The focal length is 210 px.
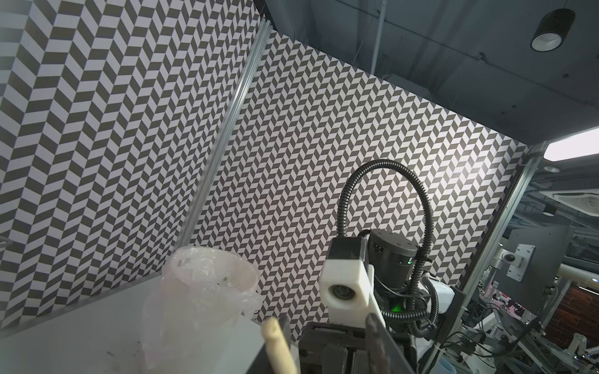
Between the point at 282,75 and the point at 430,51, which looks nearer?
the point at 282,75

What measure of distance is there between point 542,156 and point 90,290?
1.31 metres

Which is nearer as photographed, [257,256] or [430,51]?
[257,256]

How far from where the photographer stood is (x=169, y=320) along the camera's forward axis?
15.12 inches

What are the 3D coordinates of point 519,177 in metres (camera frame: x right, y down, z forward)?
(0.628, -0.074, 0.654)

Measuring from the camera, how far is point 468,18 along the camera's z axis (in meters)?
1.82

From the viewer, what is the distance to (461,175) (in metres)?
0.69

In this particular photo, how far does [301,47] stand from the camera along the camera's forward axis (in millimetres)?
730

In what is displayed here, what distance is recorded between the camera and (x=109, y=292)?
59.2cm

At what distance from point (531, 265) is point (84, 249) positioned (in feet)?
3.82

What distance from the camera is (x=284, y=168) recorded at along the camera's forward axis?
2.490 ft

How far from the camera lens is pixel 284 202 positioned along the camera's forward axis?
30.12 inches

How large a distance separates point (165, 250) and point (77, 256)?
0.879ft

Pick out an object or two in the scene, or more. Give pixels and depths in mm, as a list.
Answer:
- bin bag [181,258]: 470 mm

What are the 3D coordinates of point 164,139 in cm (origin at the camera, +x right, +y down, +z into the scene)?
(-41.9, -15.7, 56.9)

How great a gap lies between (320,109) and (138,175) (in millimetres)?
568

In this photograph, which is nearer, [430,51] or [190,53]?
[190,53]

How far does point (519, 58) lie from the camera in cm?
191.2
